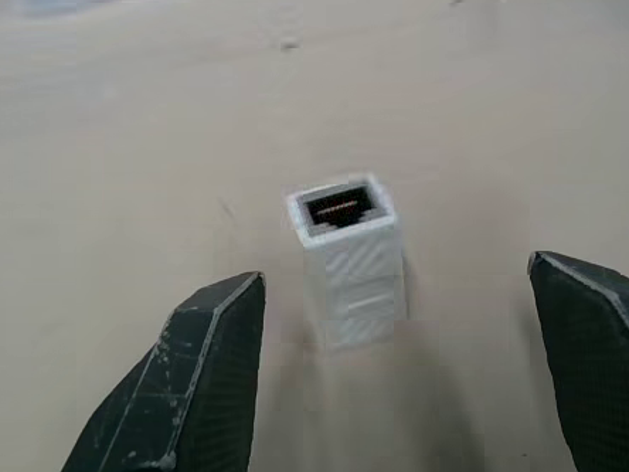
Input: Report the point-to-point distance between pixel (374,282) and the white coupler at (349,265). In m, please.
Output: 0.008 m
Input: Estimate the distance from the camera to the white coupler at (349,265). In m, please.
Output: 0.108 m
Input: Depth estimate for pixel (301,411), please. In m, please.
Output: 0.114 m
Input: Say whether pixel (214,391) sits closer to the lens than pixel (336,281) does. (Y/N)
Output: Y
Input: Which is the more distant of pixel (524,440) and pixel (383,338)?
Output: pixel (383,338)
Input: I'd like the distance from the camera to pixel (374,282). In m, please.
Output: 0.112 m
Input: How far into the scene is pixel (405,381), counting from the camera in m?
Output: 0.114 m
